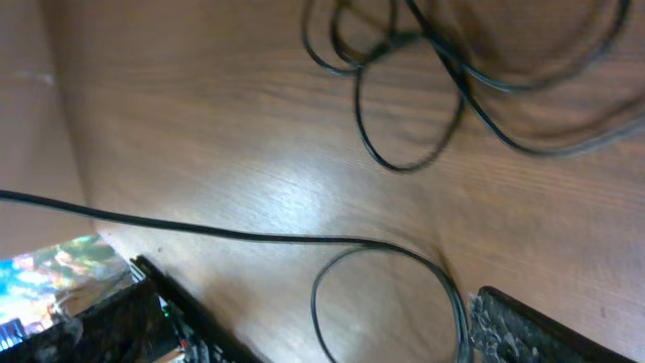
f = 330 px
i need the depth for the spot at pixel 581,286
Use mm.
about 158mm
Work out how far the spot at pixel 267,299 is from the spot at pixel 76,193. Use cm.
about 75.0cm
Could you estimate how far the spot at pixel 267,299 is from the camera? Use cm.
about 35.8cm
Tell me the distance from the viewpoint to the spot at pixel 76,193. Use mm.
about 835mm
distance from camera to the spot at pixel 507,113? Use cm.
about 16.2cm
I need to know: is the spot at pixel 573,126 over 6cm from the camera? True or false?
true
